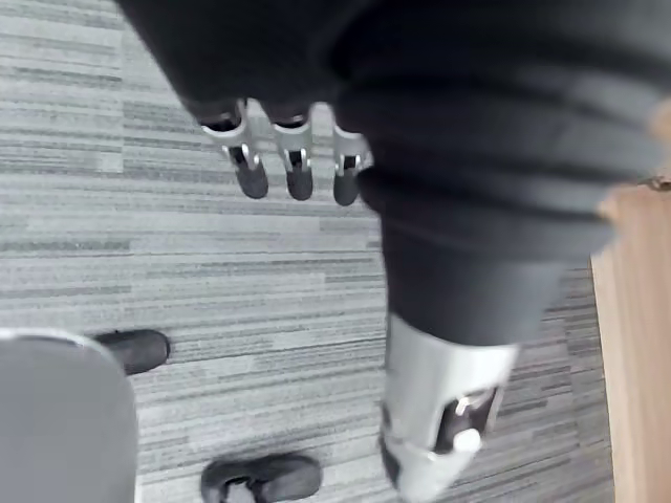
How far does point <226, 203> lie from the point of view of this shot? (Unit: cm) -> I'd say 57.5 centimeters.
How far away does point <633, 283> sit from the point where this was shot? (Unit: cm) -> It's 81.3 centimeters away.
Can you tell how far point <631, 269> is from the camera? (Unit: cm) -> 81.5 centimeters from the camera.
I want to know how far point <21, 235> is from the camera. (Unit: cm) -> The depth is 48.0 centimeters.
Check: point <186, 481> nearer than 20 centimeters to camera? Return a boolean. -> false
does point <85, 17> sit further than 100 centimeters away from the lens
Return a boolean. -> false
